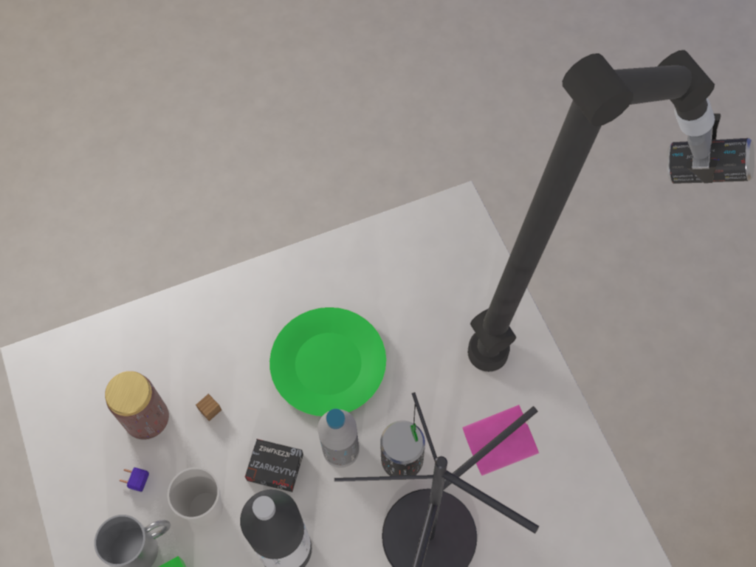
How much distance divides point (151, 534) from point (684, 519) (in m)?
1.423

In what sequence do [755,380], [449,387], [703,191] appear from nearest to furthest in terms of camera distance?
1. [449,387]
2. [755,380]
3. [703,191]

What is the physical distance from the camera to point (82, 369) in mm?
1776

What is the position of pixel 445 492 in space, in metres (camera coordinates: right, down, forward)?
(0.115, 0.355, 1.656)

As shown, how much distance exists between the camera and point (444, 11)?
10.372 ft

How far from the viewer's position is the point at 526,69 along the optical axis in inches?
120.30

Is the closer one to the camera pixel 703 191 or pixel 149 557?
pixel 149 557

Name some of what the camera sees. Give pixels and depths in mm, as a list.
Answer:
- cube (208, 407): 1709 mm
- mug (508, 447): 1413 mm

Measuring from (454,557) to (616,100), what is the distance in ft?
2.761

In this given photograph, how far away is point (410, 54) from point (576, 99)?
2.037 m

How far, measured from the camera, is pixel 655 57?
10.066ft

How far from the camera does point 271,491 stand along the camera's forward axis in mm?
1428

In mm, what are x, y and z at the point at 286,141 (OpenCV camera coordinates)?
(-279, -431, 2951)

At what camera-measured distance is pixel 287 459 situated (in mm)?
1665

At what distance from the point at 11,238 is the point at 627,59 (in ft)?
6.406

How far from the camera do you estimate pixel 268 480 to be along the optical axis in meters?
1.650

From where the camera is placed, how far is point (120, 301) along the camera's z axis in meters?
2.726

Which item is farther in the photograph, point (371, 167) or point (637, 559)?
point (371, 167)
